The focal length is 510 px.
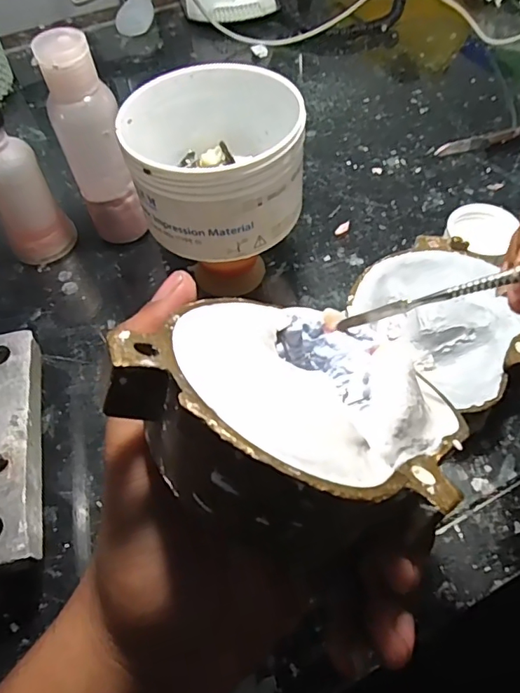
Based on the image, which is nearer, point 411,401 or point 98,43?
point 411,401

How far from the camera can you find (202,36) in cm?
52.1

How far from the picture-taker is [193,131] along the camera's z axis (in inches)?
11.92

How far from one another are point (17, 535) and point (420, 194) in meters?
0.328

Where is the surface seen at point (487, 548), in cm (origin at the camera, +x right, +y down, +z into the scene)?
(10.5, 9.3, 23.6)

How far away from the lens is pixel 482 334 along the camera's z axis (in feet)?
0.868

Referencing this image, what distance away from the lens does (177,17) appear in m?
0.534

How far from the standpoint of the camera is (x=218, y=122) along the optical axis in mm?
299

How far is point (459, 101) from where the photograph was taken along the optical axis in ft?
1.413

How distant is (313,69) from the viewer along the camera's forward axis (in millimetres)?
470

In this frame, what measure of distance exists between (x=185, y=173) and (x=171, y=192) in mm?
15

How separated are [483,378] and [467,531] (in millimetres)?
73

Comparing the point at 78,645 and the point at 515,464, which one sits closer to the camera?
the point at 78,645

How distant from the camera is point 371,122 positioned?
0.420m

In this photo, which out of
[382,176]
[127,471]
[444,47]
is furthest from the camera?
[444,47]

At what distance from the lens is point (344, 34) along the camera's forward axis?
48.8 centimetres

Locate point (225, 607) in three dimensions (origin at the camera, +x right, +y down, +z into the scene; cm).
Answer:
(-1.0, 7.5, 14.8)

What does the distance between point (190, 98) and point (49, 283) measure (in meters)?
0.147

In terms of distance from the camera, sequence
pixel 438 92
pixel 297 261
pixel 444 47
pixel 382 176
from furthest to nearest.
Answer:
pixel 444 47 > pixel 438 92 > pixel 382 176 > pixel 297 261

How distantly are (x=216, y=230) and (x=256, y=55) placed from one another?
316 mm

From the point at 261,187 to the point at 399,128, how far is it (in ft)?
0.751

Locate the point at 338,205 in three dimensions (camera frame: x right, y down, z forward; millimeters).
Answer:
(56, -101, 366)

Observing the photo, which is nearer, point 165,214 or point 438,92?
point 165,214
